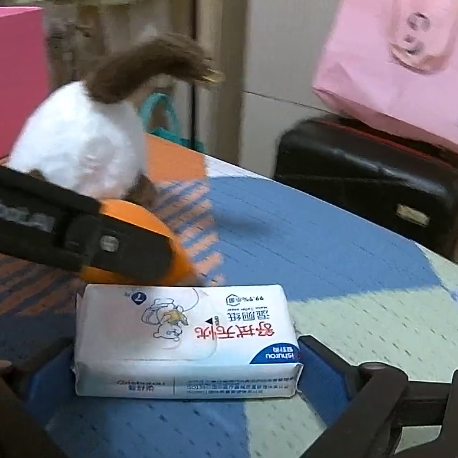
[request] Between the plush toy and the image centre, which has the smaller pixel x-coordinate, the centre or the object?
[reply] the object
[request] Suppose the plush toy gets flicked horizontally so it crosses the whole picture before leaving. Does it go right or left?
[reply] right
